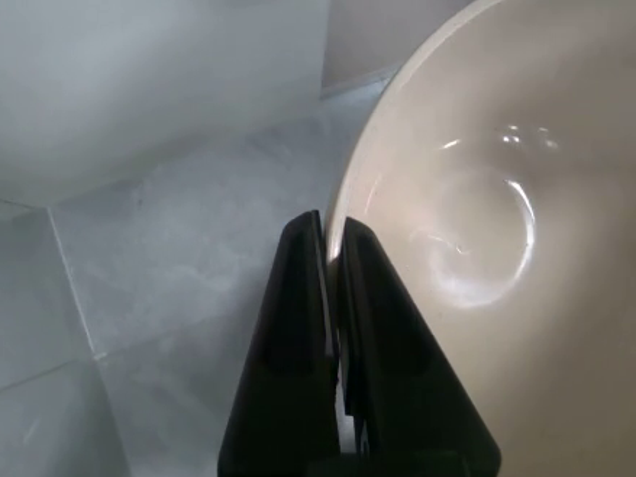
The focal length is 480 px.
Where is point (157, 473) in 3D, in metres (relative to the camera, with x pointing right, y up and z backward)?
(-0.248, -0.361, -0.696)

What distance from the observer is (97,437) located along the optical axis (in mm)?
634

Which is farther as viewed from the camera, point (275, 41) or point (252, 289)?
point (252, 289)

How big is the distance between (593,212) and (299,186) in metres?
0.575

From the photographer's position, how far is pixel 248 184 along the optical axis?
0.727m

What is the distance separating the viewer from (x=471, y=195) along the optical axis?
0.575 feet

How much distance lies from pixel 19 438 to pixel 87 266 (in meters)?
0.285

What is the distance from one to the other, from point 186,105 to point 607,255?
15.59 inches

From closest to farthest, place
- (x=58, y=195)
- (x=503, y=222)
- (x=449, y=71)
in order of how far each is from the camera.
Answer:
(x=449, y=71)
(x=503, y=222)
(x=58, y=195)

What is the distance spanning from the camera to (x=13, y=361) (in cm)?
51.7

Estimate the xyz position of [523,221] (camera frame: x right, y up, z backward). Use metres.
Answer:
(0.077, 0.006, -0.181)

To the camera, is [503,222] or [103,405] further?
[103,405]

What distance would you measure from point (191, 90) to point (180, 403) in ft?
1.578

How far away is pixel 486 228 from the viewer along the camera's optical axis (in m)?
0.178

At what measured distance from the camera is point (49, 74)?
32.1 cm

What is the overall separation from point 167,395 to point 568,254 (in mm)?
658

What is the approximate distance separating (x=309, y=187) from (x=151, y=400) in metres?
0.407

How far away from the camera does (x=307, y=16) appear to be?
389 mm

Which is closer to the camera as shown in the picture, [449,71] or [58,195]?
[449,71]

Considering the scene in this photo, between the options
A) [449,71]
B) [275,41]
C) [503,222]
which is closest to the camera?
[449,71]

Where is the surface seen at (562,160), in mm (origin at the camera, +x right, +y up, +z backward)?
(86, 28, -172)

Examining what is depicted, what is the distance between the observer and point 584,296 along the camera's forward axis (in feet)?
0.576

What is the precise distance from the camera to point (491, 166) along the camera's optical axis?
175 millimetres
